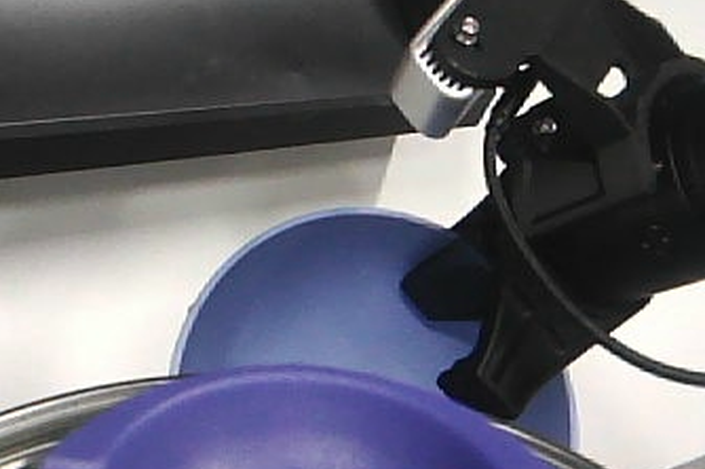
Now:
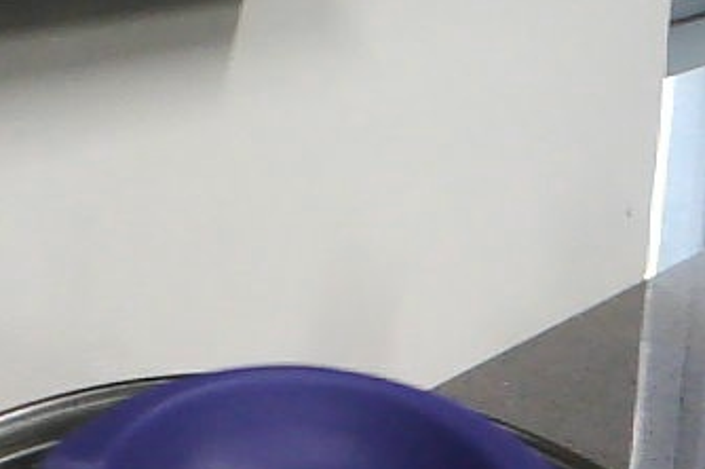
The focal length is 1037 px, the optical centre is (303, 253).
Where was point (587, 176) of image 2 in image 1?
[699, 332]
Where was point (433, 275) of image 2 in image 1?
hidden
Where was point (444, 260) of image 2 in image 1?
hidden
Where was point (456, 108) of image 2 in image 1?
hidden
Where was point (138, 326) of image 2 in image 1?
hidden
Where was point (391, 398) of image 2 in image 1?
on the gripper
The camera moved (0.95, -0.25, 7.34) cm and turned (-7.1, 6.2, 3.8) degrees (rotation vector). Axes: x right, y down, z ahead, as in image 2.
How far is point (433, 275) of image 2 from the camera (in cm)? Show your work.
In image 1: hidden, so can't triangulate
Depth by eye ≈ 65.4 cm
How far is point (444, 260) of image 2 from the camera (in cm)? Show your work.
In image 1: hidden, so can't triangulate
Depth by eye ≈ 65.8 cm
